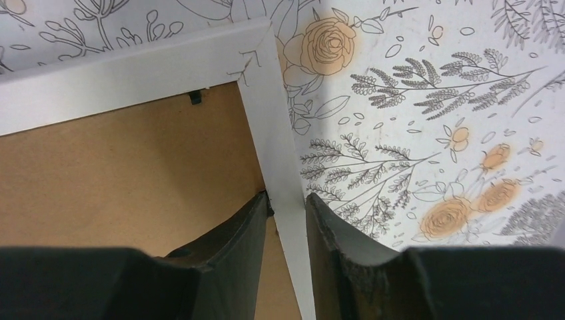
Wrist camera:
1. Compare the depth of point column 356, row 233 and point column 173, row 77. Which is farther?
Probably point column 173, row 77.
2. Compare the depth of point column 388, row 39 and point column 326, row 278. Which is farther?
Probably point column 388, row 39.
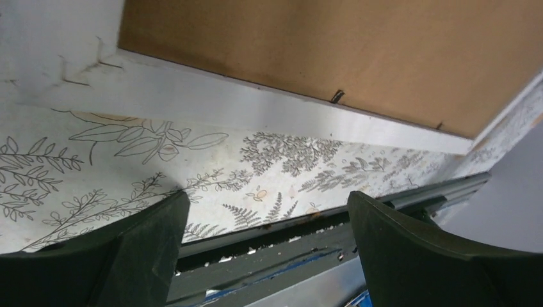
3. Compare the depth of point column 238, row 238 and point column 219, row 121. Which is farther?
Probably point column 238, row 238.
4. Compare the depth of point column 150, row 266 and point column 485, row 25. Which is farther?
Probably point column 485, row 25.
